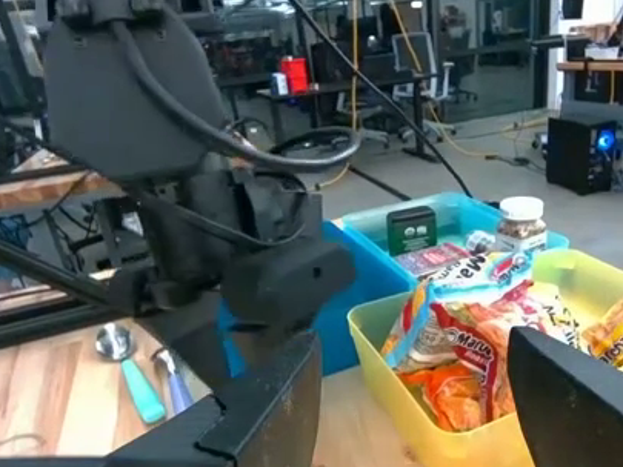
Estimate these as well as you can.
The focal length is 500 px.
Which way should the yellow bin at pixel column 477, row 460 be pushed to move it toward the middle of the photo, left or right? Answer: left
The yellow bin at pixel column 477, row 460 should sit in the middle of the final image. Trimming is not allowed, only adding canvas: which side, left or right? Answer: right
